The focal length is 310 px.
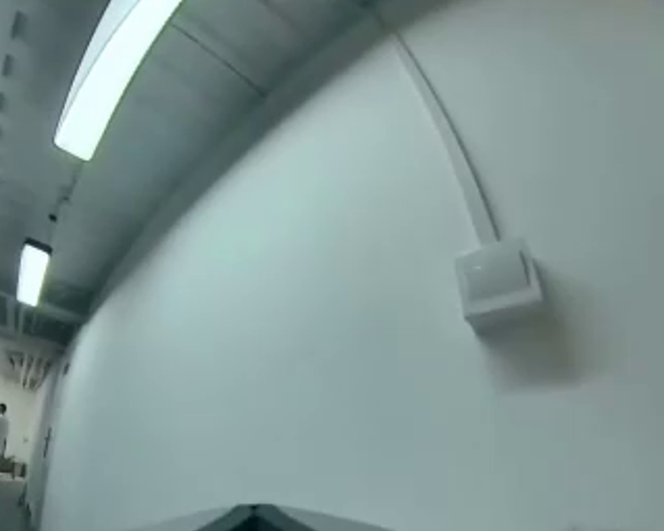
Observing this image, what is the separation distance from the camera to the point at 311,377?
47.1 cm

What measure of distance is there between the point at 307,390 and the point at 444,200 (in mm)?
351

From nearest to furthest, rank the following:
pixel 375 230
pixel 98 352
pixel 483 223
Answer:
pixel 483 223 < pixel 375 230 < pixel 98 352

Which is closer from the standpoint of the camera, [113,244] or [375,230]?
[375,230]

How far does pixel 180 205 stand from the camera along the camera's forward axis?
57.41 inches

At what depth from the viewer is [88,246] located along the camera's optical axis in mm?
1952

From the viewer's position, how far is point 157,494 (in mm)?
561

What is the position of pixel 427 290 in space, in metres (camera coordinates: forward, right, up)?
(0.426, 0.127, -0.030)

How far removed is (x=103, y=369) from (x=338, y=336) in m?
1.545

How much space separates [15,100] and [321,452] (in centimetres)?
197.5

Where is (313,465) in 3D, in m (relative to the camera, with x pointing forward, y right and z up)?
(0.387, -0.016, -0.278)

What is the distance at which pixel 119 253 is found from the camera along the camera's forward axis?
205.5 cm

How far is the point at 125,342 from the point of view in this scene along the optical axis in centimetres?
120.2

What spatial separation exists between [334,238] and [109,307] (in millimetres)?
1898

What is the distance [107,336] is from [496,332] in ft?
6.332

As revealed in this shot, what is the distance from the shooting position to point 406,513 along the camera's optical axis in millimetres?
288

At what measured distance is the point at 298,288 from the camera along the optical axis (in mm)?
592

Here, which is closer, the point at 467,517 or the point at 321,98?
the point at 467,517

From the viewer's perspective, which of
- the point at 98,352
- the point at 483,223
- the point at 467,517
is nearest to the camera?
the point at 467,517

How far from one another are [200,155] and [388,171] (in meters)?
1.281

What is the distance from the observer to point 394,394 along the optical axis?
37.9cm

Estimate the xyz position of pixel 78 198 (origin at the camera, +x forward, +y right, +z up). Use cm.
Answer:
(159.4, -152.6, 50.7)

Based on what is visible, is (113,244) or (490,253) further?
(113,244)
